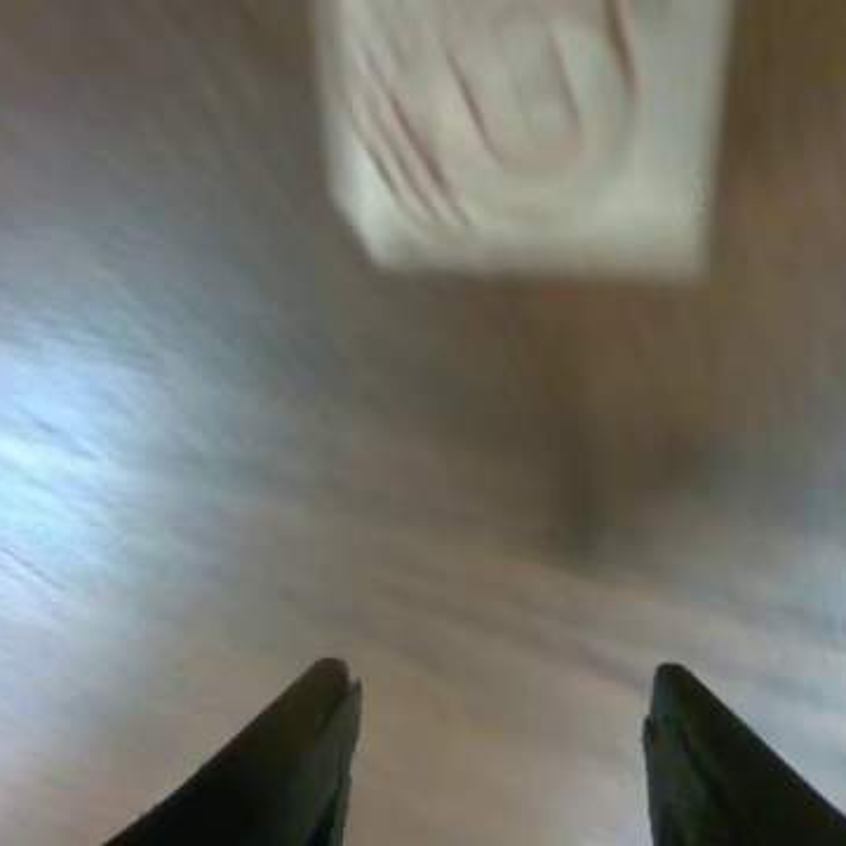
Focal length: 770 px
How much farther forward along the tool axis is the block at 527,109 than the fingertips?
2.3 centimeters
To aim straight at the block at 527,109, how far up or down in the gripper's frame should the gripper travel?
6.7 centimeters up
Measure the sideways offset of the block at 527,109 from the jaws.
0.4 centimeters to the right
